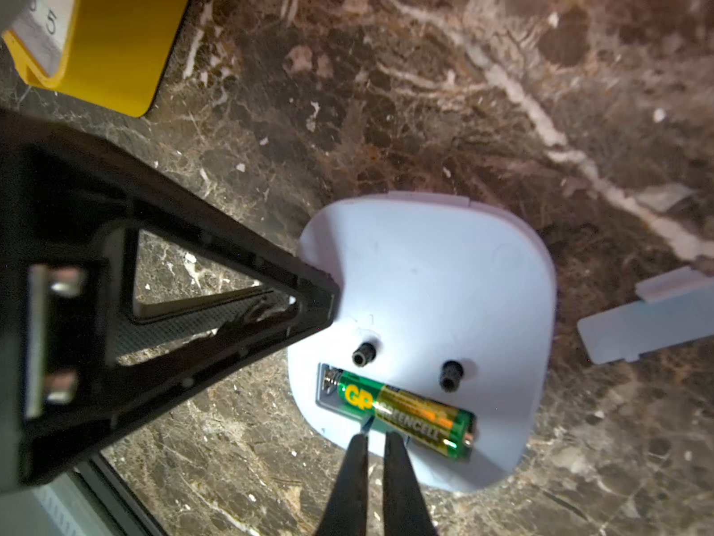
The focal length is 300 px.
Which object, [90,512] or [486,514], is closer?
[486,514]

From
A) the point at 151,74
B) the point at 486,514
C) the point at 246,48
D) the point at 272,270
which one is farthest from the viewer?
the point at 151,74

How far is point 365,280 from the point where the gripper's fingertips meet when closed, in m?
0.050

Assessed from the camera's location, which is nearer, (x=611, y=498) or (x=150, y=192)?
(x=150, y=192)

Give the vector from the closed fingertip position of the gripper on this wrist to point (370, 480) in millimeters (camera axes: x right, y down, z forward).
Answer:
(2, 52, 62)

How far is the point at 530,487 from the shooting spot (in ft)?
0.399

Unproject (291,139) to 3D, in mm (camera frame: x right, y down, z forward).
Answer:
(-33, -60, 155)

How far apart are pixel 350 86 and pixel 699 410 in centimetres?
17.7

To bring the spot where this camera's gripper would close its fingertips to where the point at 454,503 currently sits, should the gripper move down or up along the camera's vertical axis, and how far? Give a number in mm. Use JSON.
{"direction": "down", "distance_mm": 51}

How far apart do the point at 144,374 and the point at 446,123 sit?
0.128 metres

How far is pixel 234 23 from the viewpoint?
0.162m

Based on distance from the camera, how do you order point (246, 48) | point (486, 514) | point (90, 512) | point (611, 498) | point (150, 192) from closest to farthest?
1. point (150, 192)
2. point (611, 498)
3. point (486, 514)
4. point (246, 48)
5. point (90, 512)

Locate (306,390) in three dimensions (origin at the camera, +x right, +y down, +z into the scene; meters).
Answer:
(-0.019, 0.044, 0.117)

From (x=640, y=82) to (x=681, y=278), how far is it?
0.201 ft

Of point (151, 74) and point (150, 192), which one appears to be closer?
point (150, 192)

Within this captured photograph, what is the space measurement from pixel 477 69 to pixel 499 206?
0.163 feet

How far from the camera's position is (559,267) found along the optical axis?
0.360 ft

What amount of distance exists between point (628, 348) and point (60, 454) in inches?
6.38

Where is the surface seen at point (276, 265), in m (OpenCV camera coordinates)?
(-0.022, -0.001, 0.086)

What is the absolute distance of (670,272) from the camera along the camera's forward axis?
0.095 metres

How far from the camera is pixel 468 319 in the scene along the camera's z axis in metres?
0.088

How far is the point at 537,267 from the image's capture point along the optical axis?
0.259 ft

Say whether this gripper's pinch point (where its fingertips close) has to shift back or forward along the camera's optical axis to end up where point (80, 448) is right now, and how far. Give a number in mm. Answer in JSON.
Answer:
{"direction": "back", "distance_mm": 28}

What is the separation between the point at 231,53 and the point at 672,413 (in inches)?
9.60

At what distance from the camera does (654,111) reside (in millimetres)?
94

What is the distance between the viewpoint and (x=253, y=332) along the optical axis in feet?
0.296

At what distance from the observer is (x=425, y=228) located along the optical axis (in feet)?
0.297
